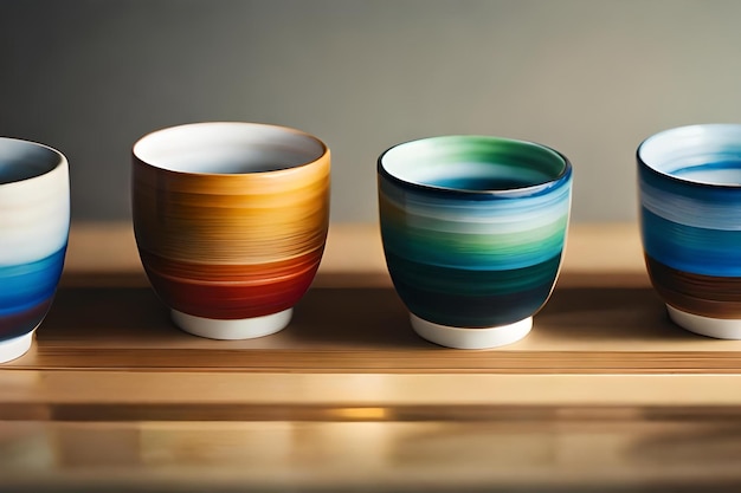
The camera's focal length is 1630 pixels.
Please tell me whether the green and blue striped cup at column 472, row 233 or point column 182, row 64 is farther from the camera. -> point column 182, row 64
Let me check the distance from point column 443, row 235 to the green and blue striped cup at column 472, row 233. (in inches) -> approx. 0.5 in
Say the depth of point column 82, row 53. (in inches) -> approx. 30.4 in
